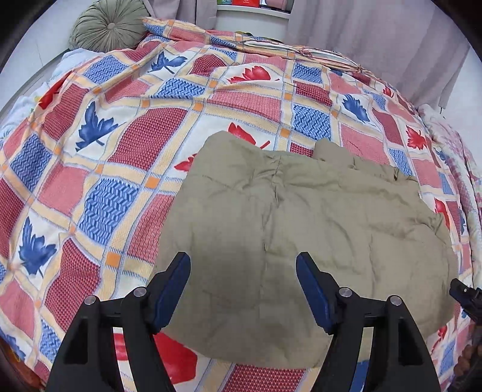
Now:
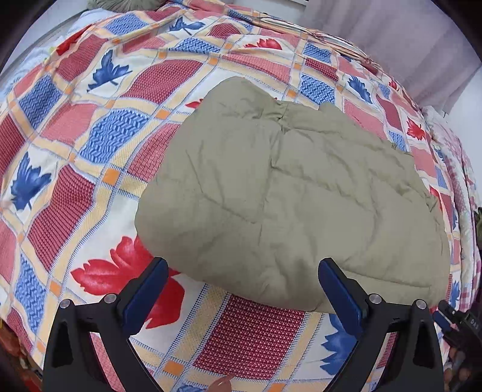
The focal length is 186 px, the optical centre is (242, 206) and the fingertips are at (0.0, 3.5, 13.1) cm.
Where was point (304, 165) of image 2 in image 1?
[298, 243]
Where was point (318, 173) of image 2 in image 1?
[314, 252]
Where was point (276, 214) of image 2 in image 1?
[272, 298]
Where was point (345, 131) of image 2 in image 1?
[343, 180]
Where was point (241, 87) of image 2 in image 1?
[229, 148]
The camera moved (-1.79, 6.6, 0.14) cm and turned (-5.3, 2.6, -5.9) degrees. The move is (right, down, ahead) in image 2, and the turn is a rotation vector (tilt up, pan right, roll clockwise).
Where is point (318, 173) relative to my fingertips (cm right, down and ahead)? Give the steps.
Match in image 1: (314, 252)
Lens distortion: too large to triangulate
Depth by eye ≈ 17.4 cm
Right of the camera ≈ 7.6 cm
Down from the camera ≈ -3.3 cm
Offset = (right, down, depth) − fingertips = (7.6, -3.3, 17.4) − (0.0, 3.5, 13.1) = (7.6, -6.8, 4.3) cm
Between the fingers? no
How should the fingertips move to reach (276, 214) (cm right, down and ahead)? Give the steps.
Match in image 1: (272, 298)
Lens distortion: too large to triangulate
Depth by eye ≈ 16.4 cm
Right of the camera = (x − centre x) × depth ÷ focal length = (276 − 242) × 16.4 ÷ 186 = 3.0 cm
Down from the camera = (y − centre y) × depth ÷ focal length = (214 − 206) × 16.4 ÷ 186 = 0.7 cm
Offset = (right, down, depth) − fingertips = (3.0, 0.7, 16.4) − (0.0, 3.5, 13.1) = (3.0, -2.8, 3.3) cm
Between the fingers? no
